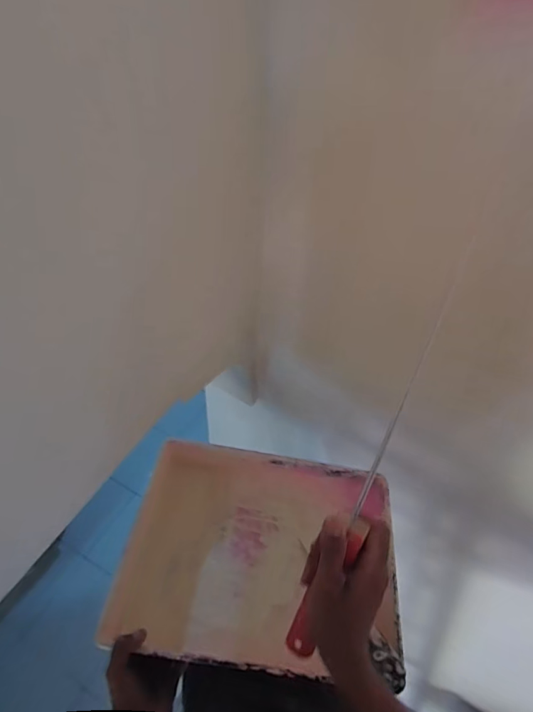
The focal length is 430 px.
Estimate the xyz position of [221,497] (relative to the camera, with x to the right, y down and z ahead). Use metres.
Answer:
(-0.071, 0.221, 0.669)

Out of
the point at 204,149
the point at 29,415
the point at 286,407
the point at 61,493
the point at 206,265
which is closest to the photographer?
the point at 29,415

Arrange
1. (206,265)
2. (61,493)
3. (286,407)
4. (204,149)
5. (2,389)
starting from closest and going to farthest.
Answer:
(2,389), (61,493), (204,149), (206,265), (286,407)

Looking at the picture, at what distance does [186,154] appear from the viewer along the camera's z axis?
1.700ft

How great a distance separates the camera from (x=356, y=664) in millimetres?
351

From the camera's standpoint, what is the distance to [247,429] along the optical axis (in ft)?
3.377

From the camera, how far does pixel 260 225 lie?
2.098 feet

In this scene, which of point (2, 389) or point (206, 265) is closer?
point (2, 389)

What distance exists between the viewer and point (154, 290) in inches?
22.22

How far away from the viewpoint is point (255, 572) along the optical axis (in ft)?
1.934

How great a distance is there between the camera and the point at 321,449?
883 mm

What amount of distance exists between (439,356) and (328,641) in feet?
1.548

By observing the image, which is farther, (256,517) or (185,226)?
(256,517)

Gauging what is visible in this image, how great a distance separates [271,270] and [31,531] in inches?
18.54

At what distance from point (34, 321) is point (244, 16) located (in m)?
0.369

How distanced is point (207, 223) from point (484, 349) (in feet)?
1.501

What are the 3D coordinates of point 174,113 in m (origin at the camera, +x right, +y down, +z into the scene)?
(-0.101, -0.267, 0.473)

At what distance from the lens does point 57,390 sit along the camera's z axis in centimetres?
44.3

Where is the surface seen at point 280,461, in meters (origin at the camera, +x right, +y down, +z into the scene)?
(0.022, 0.168, 0.682)

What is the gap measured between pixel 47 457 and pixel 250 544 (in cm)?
31.3

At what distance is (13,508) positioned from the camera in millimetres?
407

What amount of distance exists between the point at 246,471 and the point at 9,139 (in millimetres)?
523

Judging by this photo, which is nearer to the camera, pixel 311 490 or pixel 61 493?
pixel 61 493
